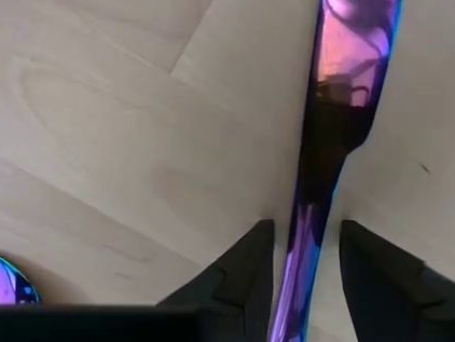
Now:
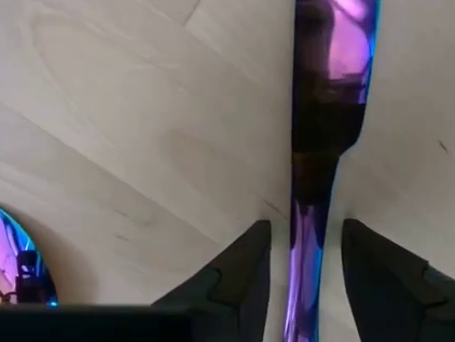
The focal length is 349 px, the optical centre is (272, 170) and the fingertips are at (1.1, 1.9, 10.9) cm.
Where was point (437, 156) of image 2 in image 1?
[419, 177]
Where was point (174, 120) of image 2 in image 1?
[162, 158]
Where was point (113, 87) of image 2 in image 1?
[102, 133]
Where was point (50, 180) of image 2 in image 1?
[45, 224]
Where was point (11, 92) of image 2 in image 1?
[3, 144]
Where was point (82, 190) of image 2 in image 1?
[77, 231]
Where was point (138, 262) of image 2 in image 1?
[136, 296]
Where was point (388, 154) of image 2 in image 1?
[376, 176]
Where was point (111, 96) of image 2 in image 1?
[101, 141]
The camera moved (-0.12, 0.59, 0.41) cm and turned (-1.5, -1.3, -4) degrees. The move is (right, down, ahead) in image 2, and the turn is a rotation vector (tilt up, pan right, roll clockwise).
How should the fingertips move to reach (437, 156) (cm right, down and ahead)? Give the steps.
Same point in image 1: (419, 177)
Lens distortion: small
Corrected for the turn = (419, 177) rotated by (1.5, 1.3, 4) degrees = (428, 179)
Shift in y = 179 - 156 = 23 px
Pixels from centre = 179 - 170 = 9 px
Depth = (focal length * move down - pixels from centre * move ahead) / shift = (349 * 0.59 - 9 * 0.41) / 23 = (205.91 - 3.69) / 23 = 202.22 / 23 = 8.8 cm
Right of the camera = (x - centre x) * depth / focal length = (437 - 272) * 8.8 / 349 = 4.2 cm
Down from the camera = (y - centre y) * depth / focal length = (156 - 170) * 8.8 / 349 = -0.4 cm
Offset = (right, down, depth) - fingertips = (4.2, -0.4, 8.8) - (1.1, 1.9, 10.9) = (3.1, -2.3, -2.1) cm
If I closed now, would that point be between the fingertips? no
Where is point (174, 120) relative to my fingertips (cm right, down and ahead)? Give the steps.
Same point in image 1: (162, 158)
Lens distortion: small
Corrected for the turn = (162, 158) rotated by (1.5, 1.3, 4) degrees = (172, 142)
Shift in y = 142 - 120 = 22 px
Pixels from centre = 142 - 170 = -28 px
Depth = (focal length * move down - pixels from centre * move ahead) / shift = (349 * 0.59 - (-28) * 0.41) / 22 = (205.91 - (-11.48)) / 22 = 217.39 / 22 = 9.9 cm
Right of the camera = (x - centre x) * depth / focal length = (174 - 272) * 9.9 / 349 = -2.8 cm
Down from the camera = (y - centre y) * depth / focal length = (120 - 170) * 9.9 / 349 = -1.4 cm
Offset = (right, down, depth) - fingertips = (-2.8, -1.4, 9.9) - (1.1, 1.9, 10.9) = (-3.9, -3.3, -1.0) cm
If I closed now, would that point be between the fingertips? no
